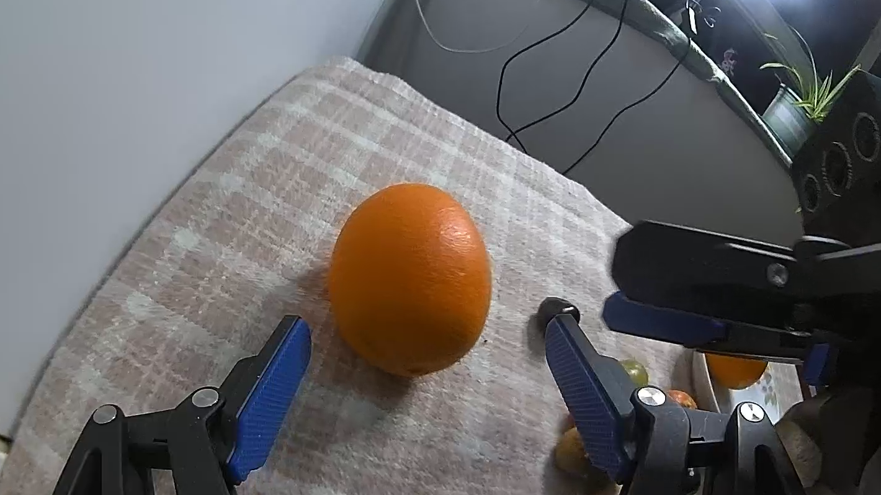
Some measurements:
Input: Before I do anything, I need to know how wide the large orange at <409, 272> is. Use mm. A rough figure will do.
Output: 57 millimeters.
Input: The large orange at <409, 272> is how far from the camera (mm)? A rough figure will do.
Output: 120 millimeters.
